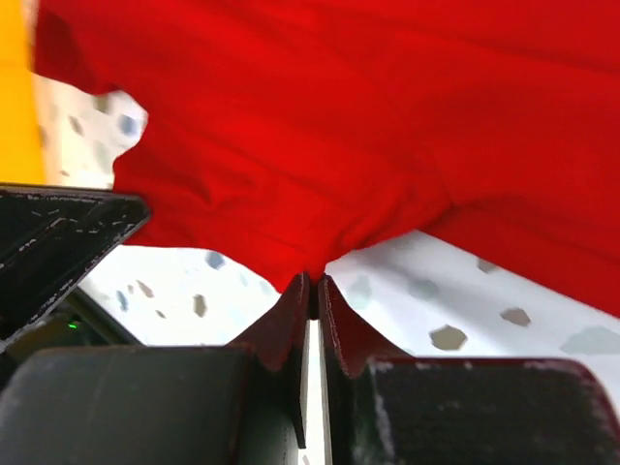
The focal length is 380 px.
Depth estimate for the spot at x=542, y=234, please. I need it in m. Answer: The spot at x=542, y=234 sits about 0.128 metres away.
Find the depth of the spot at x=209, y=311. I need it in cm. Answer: About 25.6 centimetres.
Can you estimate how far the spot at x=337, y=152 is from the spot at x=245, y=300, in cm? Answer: 11.7 centimetres or so.
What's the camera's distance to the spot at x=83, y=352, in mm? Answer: Approximately 34 millimetres.
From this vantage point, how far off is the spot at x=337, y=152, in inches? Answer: 6.1 inches from the camera.
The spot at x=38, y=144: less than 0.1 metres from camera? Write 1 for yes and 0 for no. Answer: 0
